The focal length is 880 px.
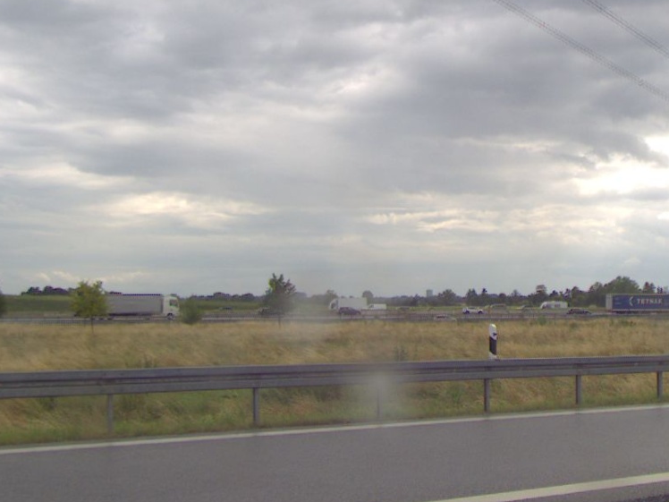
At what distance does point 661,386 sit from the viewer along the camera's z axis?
17084mm

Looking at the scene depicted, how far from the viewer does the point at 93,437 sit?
1031cm

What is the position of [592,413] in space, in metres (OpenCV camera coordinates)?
(3.76, 2.26, 12.38)

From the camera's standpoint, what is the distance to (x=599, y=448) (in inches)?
342

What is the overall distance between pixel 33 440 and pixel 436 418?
491 cm

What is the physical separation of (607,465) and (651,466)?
38 cm

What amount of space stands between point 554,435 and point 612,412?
3.01m

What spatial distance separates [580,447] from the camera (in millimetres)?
8777

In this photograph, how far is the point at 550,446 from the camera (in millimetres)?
8881

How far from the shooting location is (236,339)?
171 feet

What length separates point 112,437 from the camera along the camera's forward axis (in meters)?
10.3

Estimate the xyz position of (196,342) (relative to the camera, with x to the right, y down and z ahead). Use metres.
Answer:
(-7.78, 5.05, 51.11)

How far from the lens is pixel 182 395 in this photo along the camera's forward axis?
83.9 ft

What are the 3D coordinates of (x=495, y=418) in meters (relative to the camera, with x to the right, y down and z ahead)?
(2.16, 2.15, 11.52)

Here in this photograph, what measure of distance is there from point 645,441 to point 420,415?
145 inches

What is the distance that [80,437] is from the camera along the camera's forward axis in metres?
10.2

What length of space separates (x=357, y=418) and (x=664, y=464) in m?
5.03
